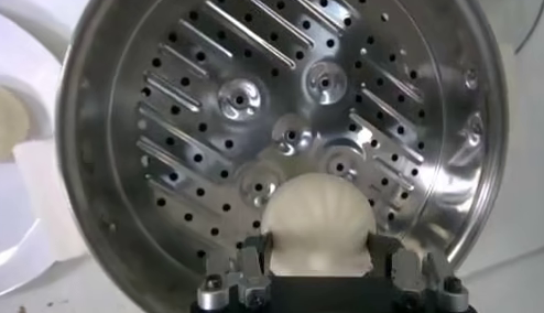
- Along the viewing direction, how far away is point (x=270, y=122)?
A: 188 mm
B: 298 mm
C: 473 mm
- B
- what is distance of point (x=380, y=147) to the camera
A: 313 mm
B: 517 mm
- A
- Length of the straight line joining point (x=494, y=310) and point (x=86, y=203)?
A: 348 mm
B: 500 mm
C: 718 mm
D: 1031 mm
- B
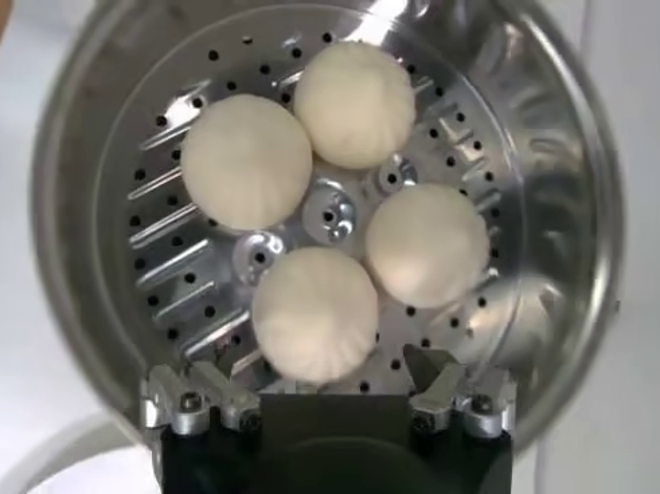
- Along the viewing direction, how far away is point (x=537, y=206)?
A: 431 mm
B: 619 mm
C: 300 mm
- C
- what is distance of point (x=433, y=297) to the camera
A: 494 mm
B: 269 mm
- B
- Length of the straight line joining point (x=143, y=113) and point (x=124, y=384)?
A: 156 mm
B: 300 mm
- A
